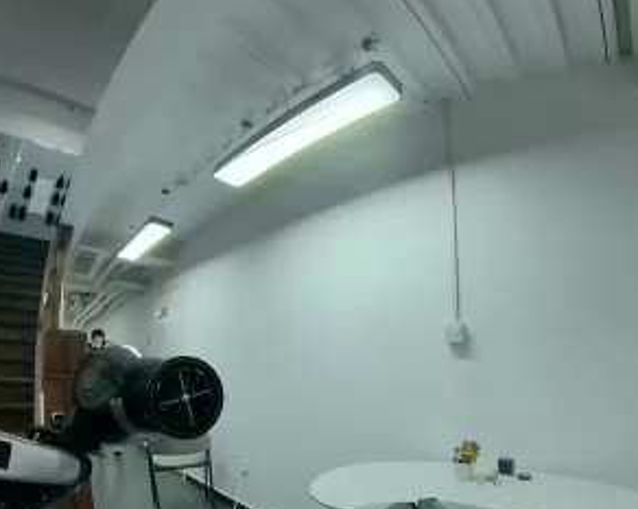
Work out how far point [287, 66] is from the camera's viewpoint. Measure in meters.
approx. 1.67 m

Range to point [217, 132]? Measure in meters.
approx. 2.19 m

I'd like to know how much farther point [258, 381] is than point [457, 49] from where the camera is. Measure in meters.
approx. 0.83 m

